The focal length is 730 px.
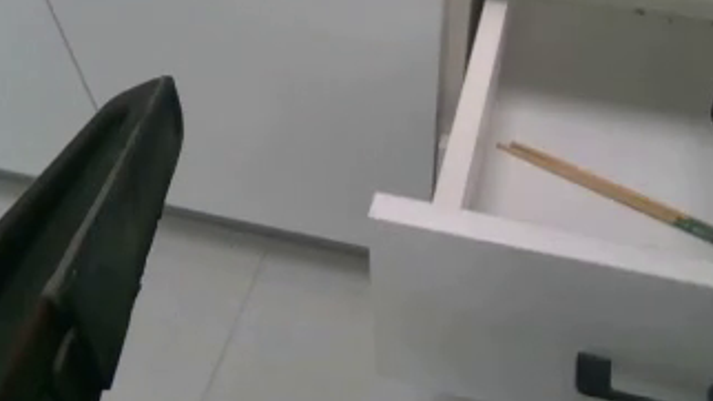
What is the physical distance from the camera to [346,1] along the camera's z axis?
61.5 centimetres

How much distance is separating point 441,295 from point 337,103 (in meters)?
0.315

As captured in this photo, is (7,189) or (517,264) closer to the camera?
(517,264)

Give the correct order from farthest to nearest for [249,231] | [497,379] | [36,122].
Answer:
[249,231] → [36,122] → [497,379]

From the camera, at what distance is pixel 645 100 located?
702 mm

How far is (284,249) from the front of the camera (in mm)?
1053

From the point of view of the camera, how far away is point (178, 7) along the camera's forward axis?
67.4 cm

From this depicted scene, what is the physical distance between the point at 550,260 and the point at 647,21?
1.570ft

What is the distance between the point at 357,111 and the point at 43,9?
0.325 meters

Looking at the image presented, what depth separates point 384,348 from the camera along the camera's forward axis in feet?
1.760

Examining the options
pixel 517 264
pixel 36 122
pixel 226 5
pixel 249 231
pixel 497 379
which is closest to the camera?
pixel 517 264

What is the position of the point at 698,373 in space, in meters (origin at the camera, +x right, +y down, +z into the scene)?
(0.208, 0.104, 0.450)

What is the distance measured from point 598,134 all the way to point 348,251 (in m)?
0.453

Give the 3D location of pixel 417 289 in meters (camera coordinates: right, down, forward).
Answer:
(0.037, 0.053, 0.461)

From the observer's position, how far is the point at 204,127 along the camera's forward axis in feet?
2.678

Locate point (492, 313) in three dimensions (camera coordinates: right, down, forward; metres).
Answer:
(0.084, 0.069, 0.462)

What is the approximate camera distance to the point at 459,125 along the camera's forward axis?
1.641 ft

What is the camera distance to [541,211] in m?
0.629

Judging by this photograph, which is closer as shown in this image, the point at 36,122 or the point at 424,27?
the point at 424,27

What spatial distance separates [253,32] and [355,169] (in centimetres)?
20.0

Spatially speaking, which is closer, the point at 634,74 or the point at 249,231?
the point at 634,74

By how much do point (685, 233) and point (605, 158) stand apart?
0.319 feet

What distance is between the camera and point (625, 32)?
2.479ft
